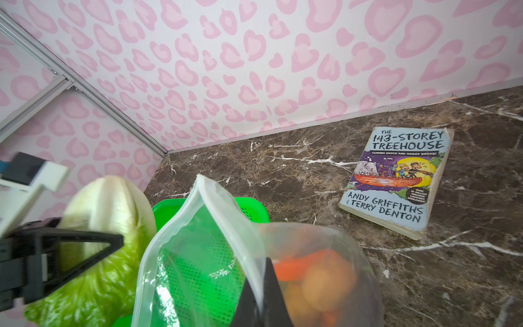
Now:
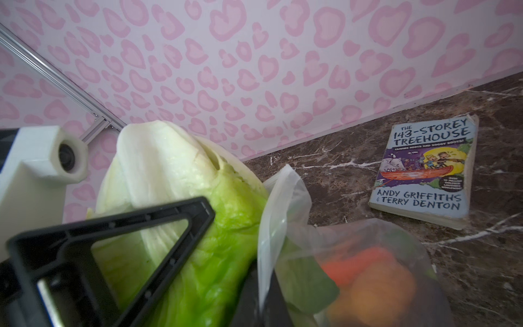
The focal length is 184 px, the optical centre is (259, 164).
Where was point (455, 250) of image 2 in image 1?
[408, 258]
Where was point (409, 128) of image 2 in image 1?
[388, 133]
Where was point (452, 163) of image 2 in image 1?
[422, 175]
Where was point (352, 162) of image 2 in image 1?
[330, 159]
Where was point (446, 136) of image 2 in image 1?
[421, 146]
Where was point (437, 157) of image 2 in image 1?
[409, 167]
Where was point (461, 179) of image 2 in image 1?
[426, 192]
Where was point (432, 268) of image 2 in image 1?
[383, 274]
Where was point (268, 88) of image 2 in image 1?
[253, 68]
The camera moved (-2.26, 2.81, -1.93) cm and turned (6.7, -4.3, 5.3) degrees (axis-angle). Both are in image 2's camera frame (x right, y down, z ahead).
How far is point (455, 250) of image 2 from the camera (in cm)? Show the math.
Same point in image 1: (408, 258)
Lens distortion: small, but non-square pixels can throw off triangulation
Depth by eye ~ 27.3 cm
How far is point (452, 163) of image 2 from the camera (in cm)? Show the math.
Same point in image 1: (422, 175)
Lens distortion: small
Corrected for the turn = (422, 175) rotated by (-6.7, 4.3, -5.3) degrees = (452, 181)
Disparity in y = 181 - 163 = 18 px
Pixels from centre = 181 - 164 = 17 px
Depth = (focal length * move down - pixels from centre * move ahead) / disparity = (184 * 2.81 - 17 * (-1.93)) / 18 = (517.04 - (-32.81)) / 18 = 549.85 / 18 = 30.5 cm
